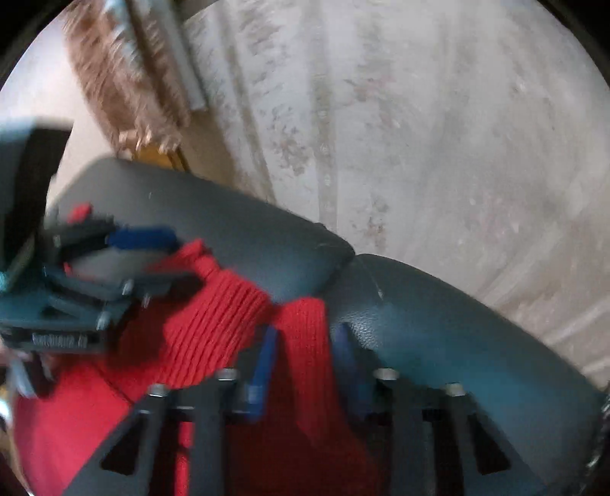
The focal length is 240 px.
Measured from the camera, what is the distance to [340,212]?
48.1 cm

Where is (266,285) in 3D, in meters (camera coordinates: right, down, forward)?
(-0.027, 0.013, 0.160)

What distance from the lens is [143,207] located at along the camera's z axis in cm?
23.3

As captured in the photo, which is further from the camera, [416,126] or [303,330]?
[416,126]

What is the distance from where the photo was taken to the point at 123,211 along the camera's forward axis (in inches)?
9.48

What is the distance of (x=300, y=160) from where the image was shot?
427 mm

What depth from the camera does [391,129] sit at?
265 millimetres

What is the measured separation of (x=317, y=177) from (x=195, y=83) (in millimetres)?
309

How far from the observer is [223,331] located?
114 mm

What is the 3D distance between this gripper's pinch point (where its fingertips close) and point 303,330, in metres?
0.008

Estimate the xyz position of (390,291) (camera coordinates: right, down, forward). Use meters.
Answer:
(0.057, 0.017, 0.149)

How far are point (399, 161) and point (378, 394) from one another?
0.321 metres

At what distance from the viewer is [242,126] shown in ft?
1.435

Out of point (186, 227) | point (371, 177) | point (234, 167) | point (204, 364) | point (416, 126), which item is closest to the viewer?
point (204, 364)

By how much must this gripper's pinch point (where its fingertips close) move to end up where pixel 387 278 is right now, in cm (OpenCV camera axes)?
(5.6, -2.8, 2.6)

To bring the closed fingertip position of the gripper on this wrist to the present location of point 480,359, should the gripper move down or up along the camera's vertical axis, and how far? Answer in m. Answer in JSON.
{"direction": "down", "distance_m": 0.025}

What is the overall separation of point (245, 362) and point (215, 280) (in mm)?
67

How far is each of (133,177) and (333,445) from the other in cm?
42.8

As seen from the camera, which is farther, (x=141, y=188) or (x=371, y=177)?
(x=371, y=177)

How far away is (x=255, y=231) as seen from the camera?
18.5cm

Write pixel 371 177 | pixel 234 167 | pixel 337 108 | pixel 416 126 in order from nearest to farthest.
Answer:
1. pixel 416 126
2. pixel 337 108
3. pixel 371 177
4. pixel 234 167

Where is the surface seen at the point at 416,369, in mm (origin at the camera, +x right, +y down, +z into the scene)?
(66, 61, 119)

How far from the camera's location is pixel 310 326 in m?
0.124

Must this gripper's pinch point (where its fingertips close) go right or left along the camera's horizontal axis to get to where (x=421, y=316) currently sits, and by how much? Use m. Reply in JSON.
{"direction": "right", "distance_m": 0.073}

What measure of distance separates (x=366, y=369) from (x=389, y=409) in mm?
20

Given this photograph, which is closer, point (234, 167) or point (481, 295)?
point (481, 295)
